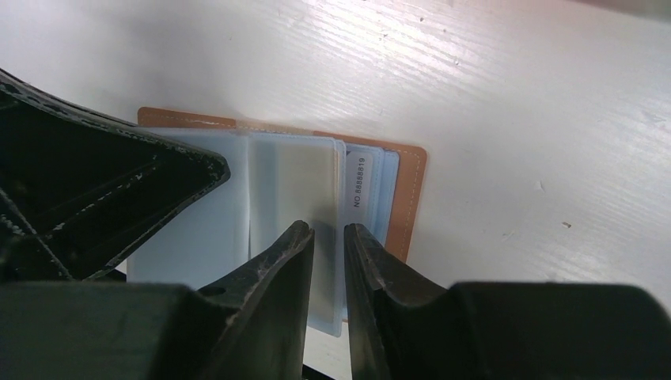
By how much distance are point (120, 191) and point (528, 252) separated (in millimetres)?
188

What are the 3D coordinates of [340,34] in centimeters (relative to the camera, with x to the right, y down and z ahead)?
(0.4, -7.6, 16.7)

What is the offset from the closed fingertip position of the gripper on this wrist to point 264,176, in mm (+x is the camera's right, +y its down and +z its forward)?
(-34, -24, 32)

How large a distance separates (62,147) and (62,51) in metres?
0.130

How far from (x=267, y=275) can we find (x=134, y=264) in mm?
175

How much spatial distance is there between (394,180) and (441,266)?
2.08 inches

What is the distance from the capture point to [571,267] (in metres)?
0.167

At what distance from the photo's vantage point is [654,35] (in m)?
0.140

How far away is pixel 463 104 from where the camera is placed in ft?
0.531

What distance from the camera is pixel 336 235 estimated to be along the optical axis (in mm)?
178

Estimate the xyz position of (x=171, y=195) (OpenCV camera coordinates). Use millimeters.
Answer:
(-72, 3, 151)

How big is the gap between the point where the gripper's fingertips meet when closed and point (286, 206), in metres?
0.039

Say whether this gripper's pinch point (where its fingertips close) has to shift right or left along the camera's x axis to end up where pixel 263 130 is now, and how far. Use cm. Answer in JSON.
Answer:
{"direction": "left", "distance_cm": 3.5}

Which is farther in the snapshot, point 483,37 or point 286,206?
point 286,206

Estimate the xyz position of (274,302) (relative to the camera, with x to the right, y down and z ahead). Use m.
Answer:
(-0.012, 0.024, 0.073)

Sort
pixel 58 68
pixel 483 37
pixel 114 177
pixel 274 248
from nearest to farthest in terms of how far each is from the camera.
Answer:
1. pixel 274 248
2. pixel 114 177
3. pixel 483 37
4. pixel 58 68

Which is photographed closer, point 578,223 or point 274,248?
point 274,248

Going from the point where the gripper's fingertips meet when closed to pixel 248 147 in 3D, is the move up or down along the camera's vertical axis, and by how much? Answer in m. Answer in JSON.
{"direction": "up", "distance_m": 0.040}

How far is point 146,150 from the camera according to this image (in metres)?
0.140

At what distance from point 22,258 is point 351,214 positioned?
0.430ft

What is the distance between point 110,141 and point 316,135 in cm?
9.2

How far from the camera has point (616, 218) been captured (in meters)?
0.158

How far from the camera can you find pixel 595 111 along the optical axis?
0.151 metres

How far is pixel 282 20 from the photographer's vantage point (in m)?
0.171

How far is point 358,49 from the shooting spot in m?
0.167

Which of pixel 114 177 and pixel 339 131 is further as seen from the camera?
pixel 339 131

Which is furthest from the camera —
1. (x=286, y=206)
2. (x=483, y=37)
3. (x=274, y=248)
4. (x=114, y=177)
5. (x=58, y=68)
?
(x=58, y=68)
